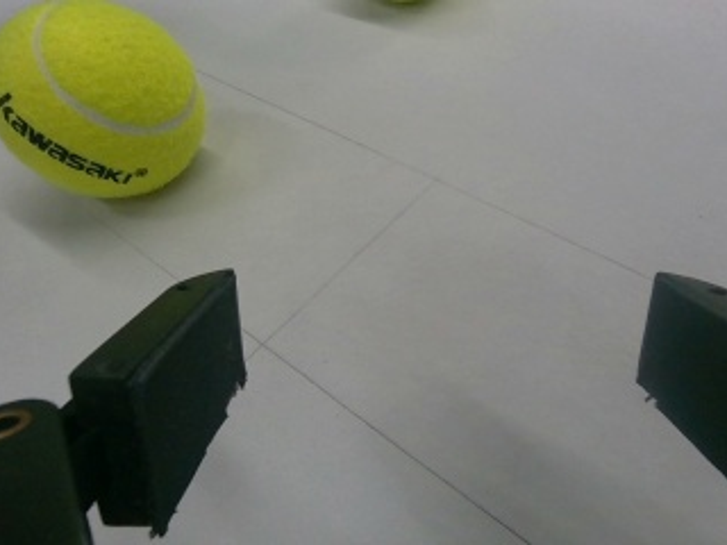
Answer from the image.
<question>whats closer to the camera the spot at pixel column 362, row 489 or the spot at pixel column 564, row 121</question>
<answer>the spot at pixel column 362, row 489</answer>
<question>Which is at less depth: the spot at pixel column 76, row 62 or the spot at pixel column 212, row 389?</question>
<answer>the spot at pixel column 212, row 389</answer>
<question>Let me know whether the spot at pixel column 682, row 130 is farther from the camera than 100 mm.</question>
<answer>yes</answer>
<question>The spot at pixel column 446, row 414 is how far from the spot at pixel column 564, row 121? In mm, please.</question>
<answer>around 148 mm</answer>
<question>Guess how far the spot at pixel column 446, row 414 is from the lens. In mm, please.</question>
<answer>around 134 mm</answer>
